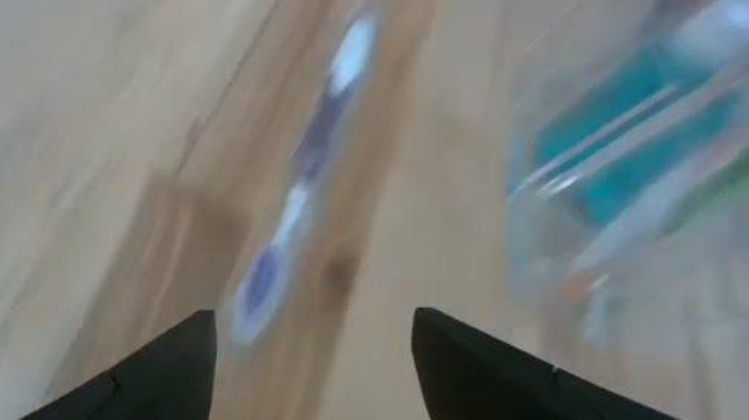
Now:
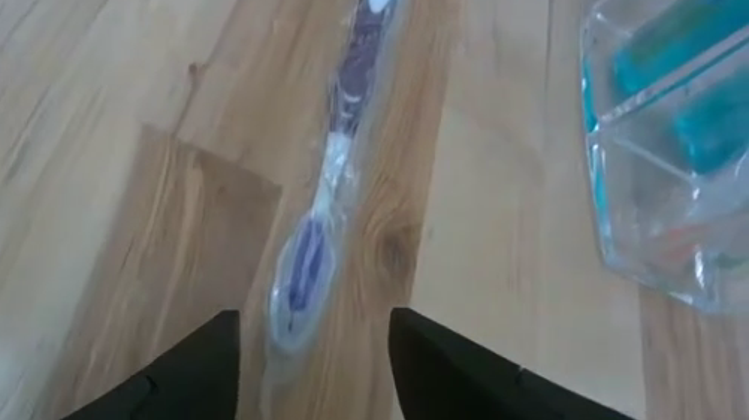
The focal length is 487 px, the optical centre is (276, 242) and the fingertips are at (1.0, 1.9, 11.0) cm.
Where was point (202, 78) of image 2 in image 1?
[200, 135]
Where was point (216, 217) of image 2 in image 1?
[197, 246]
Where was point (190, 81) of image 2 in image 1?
[191, 137]
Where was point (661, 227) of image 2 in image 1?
[564, 270]
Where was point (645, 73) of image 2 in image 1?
[559, 145]
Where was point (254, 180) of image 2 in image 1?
[231, 217]
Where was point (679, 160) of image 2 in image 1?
[582, 218]
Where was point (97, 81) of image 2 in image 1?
[122, 136]
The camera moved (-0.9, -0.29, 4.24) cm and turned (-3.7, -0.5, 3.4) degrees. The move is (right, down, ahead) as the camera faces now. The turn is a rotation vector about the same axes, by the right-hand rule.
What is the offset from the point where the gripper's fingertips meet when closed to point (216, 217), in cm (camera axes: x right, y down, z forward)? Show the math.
In image 1: (197, 246)
Lens distortion: small, but the point shifts too little to triangulate reliably
Depth ≈ 12.5 cm
Right of the camera = (x − centre x) × depth / focal length = (216 − 276) × 12.5 / 487 = -1.5 cm
Down from the camera = (y − centre y) × depth / focal length = (217 − 242) × 12.5 / 487 = -0.6 cm
Offset = (right, down, depth) − fingertips = (-1.5, -0.6, 12.5) − (1.0, 1.9, 11.0) = (-2.5, -2.5, 1.5) cm
Between the fingers? no
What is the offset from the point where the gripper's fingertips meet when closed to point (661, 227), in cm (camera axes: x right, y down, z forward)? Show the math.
In image 1: (564, 270)
Lens distortion: small
Without the rotation = (564, 270) rotated by (3.7, 0.5, -3.4) degrees = (570, 221)
Disparity in x = 570 − 661 = -91 px
Pixels from centre = 570 − 276 = 294 px
Depth = (focal length × move right − pixels from centre × move ahead) / disparity = (487 × (-0.9) − 294 × 4.24) / (-91) = (-438.3 − 1246.56) / (-91) = -1684.86 / (-91) = 18.5 cm
Right of the camera ≈ 14.8 cm
Down from the camera ≈ -0.6 cm
Offset = (right, down, depth) − fingertips = (14.8, -0.6, 18.5) − (1.0, 1.9, 11.0) = (13.8, -2.5, 7.5) cm
Between the fingers? no
